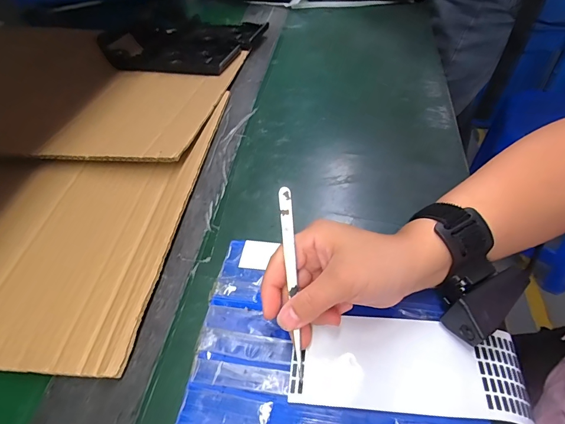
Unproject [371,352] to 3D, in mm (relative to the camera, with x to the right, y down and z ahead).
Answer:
(65, 103, 266)

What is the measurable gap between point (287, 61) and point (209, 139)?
0.730 ft

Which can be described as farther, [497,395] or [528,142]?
[528,142]

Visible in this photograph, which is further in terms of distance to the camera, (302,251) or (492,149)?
(492,149)

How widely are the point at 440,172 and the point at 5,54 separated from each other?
2.579 feet

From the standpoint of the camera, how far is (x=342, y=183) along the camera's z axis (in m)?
0.391

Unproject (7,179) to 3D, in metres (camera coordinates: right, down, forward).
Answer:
(-0.336, -0.039, 0.462)

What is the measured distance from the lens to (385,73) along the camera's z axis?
21.64 inches

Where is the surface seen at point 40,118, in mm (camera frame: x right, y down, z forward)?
(-435, -168, 677)

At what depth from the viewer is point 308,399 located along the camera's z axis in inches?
9.73

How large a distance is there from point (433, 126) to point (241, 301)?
1.054ft

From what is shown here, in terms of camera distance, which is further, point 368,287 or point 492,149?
point 492,149

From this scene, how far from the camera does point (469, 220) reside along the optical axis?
0.833ft

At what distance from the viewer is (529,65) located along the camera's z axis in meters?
1.439

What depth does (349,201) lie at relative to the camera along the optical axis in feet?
1.231

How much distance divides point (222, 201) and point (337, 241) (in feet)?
0.577

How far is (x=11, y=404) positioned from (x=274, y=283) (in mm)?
219

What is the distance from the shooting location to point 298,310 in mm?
243

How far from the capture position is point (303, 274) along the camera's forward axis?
0.883 ft

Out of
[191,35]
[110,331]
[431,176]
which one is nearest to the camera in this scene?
[110,331]

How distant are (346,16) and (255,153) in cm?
44.1

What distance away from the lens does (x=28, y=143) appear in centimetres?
66.2

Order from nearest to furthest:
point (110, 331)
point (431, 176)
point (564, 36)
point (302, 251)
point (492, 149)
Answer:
point (302, 251) < point (110, 331) < point (431, 176) < point (492, 149) < point (564, 36)
